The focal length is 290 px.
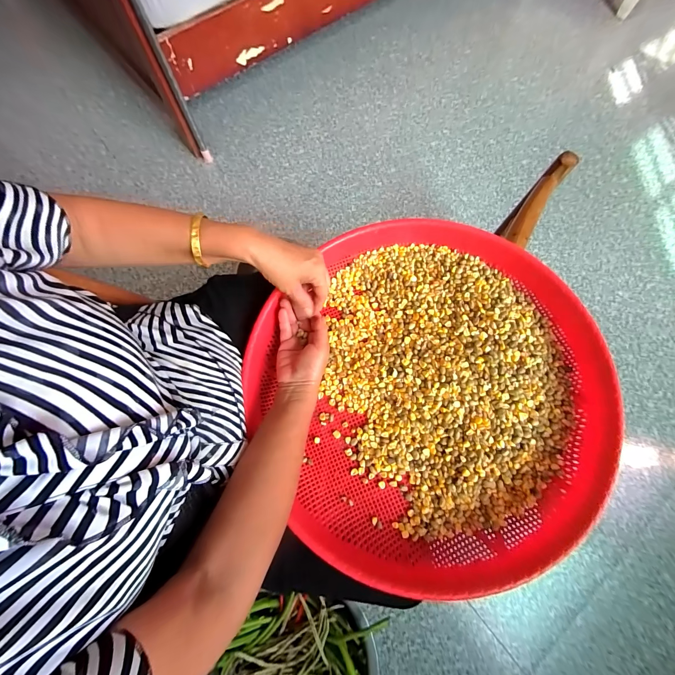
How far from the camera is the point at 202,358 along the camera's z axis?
34.0cm

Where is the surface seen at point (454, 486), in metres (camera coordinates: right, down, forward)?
(0.152, 0.194, 0.379)

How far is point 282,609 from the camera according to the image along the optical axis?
0.624m

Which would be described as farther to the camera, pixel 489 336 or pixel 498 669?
pixel 498 669

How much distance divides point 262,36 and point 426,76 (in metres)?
0.580

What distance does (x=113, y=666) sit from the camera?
0.175 m

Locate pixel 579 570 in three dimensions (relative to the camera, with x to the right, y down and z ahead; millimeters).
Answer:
(549, 527, 662)

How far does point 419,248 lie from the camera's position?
0.468m

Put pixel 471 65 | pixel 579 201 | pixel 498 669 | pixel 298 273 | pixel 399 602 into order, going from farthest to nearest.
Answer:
1. pixel 471 65
2. pixel 579 201
3. pixel 498 669
4. pixel 399 602
5. pixel 298 273

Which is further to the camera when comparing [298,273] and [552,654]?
[552,654]

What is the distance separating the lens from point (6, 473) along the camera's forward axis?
0.512 feet

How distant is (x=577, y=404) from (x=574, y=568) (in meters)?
0.553

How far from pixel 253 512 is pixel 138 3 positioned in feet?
3.365

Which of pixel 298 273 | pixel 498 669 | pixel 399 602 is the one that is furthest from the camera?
pixel 498 669

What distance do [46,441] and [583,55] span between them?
173.4 centimetres

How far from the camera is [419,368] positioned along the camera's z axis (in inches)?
16.10

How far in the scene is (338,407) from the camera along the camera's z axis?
42.6 cm

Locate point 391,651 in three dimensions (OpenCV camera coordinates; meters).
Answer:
(0.115, 0.671, 0.624)

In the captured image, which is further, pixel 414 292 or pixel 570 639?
pixel 570 639

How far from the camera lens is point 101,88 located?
1023 millimetres

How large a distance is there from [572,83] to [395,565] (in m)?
1.533

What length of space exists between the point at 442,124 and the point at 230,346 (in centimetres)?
108.4

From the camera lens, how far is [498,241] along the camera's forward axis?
41.6 cm
